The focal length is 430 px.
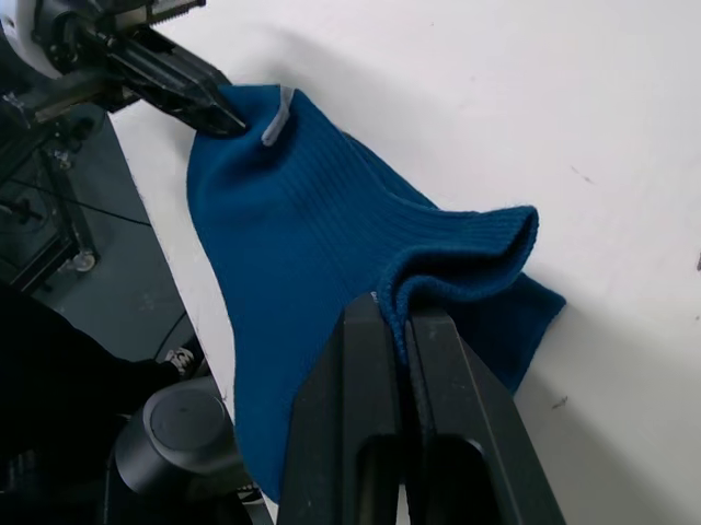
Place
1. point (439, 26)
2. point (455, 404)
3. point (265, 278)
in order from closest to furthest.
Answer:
1. point (455, 404)
2. point (265, 278)
3. point (439, 26)

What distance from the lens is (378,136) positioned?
21.2cm

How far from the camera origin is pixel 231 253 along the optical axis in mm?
194

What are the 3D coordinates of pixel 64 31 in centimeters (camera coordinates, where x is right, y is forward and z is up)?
(-13.3, 19.6, 10.7)

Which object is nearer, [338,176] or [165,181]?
[338,176]

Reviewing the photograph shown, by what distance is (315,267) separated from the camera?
0.551ft

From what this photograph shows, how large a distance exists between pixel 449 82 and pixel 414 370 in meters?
0.180

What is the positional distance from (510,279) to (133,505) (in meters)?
0.319

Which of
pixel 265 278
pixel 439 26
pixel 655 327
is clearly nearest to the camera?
pixel 655 327

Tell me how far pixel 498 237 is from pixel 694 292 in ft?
0.243

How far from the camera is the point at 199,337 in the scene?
0.205 metres

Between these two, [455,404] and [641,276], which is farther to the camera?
[641,276]

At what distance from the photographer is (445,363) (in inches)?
2.64

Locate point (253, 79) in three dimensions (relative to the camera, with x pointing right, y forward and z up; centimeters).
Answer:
(-6.4, 28.2, 12.1)

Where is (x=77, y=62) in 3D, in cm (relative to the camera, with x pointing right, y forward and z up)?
(-13.2, 20.4, 9.6)

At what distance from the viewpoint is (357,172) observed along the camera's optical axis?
0.178 metres

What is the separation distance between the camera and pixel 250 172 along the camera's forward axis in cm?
20.1

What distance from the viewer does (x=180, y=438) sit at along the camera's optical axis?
0.315 meters

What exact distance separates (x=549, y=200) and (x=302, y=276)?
0.099 meters

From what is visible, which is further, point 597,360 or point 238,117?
point 238,117

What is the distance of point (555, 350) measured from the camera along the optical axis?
137mm

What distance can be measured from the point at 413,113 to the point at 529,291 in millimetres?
114

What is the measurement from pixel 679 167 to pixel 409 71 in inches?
5.20
